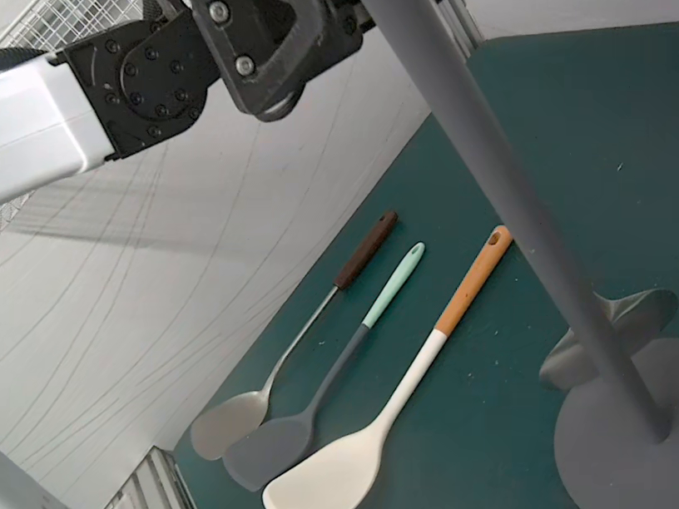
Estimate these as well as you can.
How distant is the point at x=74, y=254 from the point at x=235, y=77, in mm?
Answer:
Approx. 515 millimetres
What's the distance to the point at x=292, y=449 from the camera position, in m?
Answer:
Approx. 0.58 metres
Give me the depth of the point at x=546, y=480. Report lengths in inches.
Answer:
Approx. 15 inches
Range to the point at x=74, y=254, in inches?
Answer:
Approx. 27 inches
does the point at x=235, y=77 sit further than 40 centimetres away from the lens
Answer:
Nope
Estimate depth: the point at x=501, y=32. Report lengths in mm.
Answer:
Approx. 856 millimetres
